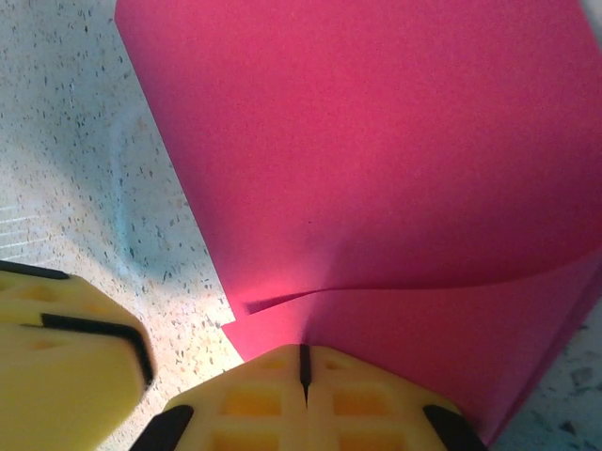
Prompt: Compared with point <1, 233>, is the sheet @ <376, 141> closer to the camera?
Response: yes

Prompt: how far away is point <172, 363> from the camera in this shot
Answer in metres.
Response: 0.148 m

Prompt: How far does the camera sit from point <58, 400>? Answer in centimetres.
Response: 6.3 cm

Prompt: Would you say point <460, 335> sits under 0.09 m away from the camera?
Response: yes

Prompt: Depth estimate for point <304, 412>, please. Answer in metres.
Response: 0.061 m

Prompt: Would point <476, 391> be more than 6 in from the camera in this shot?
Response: no

